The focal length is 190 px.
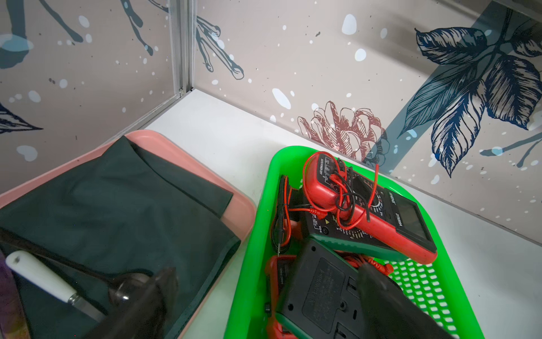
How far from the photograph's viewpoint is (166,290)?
83mm

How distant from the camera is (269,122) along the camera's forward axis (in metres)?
0.557

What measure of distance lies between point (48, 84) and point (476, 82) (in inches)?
29.58

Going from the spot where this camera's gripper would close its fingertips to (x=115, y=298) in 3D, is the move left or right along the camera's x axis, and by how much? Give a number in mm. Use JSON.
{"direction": "left", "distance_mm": 161}

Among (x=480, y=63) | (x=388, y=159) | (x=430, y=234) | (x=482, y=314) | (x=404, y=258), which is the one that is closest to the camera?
(x=430, y=234)

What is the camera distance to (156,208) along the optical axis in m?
0.264

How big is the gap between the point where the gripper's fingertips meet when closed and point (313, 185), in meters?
0.155

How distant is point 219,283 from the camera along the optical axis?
9.69 inches

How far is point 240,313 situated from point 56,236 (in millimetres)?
239

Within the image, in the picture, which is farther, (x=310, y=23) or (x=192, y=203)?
(x=310, y=23)

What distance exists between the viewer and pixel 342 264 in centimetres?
21.1

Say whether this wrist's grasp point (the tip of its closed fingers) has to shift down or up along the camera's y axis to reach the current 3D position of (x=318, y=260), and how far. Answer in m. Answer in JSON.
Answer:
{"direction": "down", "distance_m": 0.047}

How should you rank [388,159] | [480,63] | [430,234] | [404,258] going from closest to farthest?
[430,234], [404,258], [480,63], [388,159]

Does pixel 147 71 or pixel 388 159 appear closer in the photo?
pixel 147 71

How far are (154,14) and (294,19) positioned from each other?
28.4 cm

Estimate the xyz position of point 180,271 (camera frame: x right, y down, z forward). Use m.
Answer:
(-0.107, 0.122, 0.235)

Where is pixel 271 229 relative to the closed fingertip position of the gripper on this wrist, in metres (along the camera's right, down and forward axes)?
(0.006, 0.030, 0.159)

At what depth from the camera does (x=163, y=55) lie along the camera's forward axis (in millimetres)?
444

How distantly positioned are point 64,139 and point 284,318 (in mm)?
409

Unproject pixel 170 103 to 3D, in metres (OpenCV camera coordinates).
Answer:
(-0.260, -0.156, 0.513)

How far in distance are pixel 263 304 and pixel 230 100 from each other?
474mm

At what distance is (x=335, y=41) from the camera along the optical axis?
41.1 cm

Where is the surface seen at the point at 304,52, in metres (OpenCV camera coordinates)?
(0.084, -0.244, 0.438)

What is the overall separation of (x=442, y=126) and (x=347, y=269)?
0.461 meters

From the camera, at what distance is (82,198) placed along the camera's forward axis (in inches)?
9.93

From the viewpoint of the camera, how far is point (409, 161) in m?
0.524
